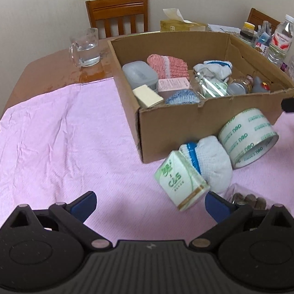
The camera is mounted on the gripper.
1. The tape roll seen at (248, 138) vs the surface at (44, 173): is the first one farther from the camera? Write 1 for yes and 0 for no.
0
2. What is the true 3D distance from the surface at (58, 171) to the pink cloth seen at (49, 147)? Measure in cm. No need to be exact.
6 centimeters
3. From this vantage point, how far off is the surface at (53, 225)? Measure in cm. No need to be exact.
8 centimeters
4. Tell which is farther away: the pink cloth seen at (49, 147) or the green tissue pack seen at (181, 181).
The pink cloth
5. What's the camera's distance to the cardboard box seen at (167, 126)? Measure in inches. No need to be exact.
7 inches
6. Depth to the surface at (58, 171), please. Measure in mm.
233 millimeters
